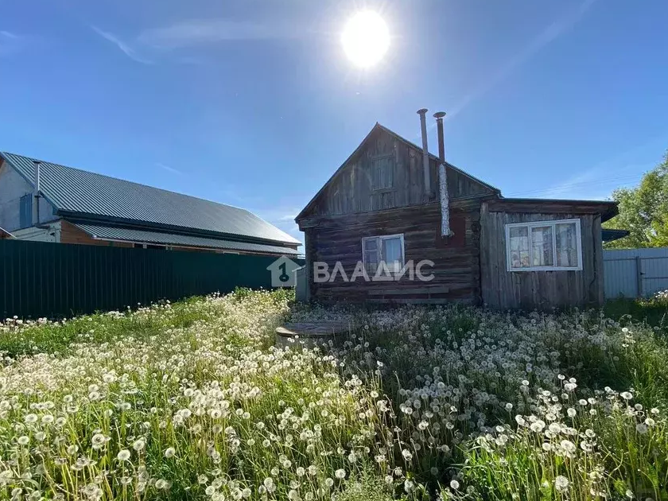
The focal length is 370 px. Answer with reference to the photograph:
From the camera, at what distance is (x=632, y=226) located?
121ft

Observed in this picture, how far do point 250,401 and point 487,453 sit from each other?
1.84 meters

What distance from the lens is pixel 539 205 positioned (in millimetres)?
9081

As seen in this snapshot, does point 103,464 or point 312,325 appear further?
point 312,325

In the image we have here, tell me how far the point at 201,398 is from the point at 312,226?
1032 cm

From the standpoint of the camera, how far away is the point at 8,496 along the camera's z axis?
1.77 m

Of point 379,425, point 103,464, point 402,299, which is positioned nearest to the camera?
point 103,464

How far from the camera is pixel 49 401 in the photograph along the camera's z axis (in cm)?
270

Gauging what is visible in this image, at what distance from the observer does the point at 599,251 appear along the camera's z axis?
8.76 metres

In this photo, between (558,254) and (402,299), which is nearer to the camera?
(558,254)

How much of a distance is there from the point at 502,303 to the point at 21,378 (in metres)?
9.44

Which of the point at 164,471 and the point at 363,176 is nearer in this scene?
the point at 164,471

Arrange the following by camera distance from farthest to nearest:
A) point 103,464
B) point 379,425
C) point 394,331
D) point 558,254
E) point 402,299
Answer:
point 402,299, point 558,254, point 394,331, point 379,425, point 103,464

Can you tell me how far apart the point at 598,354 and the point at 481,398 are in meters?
2.19

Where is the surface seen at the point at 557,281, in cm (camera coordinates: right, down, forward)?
(555, 77, 893)

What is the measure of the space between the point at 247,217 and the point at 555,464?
3136 cm

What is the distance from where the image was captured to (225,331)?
682 cm

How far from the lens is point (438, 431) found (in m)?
2.46

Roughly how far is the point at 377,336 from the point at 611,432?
3431 millimetres

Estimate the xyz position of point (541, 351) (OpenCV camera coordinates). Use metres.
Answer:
(2.36, 1.16, 4.03)

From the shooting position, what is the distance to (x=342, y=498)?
1.62m

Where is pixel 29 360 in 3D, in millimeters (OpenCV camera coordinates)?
(-4099, 1499, 5020)

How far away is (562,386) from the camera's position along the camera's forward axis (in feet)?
10.8
